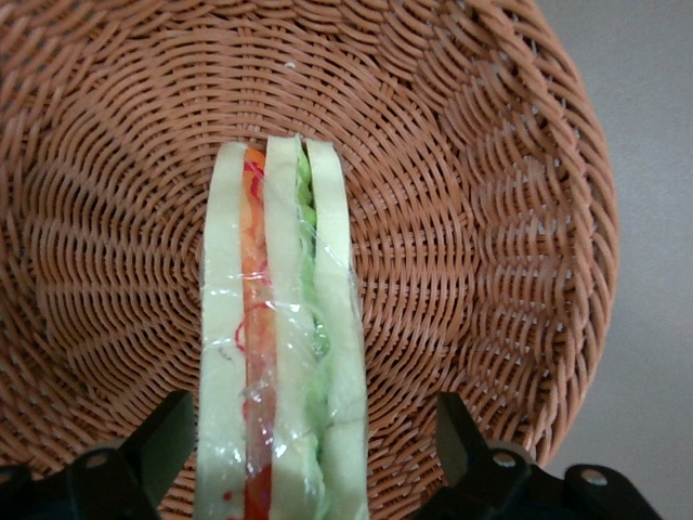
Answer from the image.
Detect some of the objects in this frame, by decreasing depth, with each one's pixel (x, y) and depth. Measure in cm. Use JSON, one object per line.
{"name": "brown wicker basket", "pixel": [472, 148], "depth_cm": 17.7}
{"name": "wrapped sandwich", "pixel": [283, 426], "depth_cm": 11.5}

